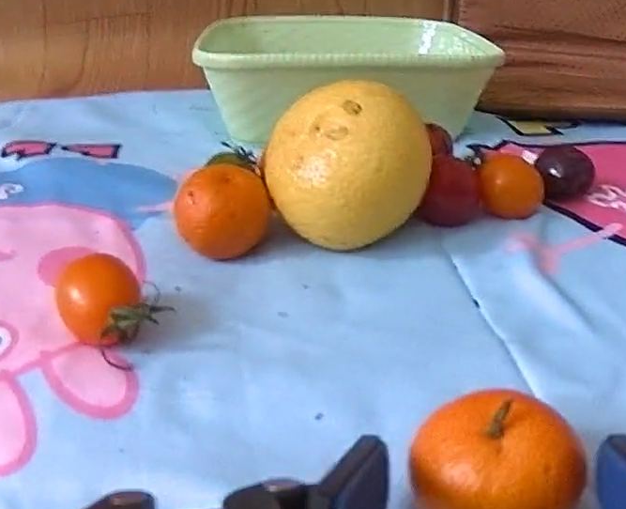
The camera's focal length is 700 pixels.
Guess how far pixel 492,486 is from the lens. Tell me briefly.

Pixel 492,486 appears at a camera distance of 13.3 centimetres.

which is deeper pixel 199,136 or the stemmed mandarin
Tell me briefly.

Comparing the stemmed mandarin and pixel 199,136, the more distant object is pixel 199,136.

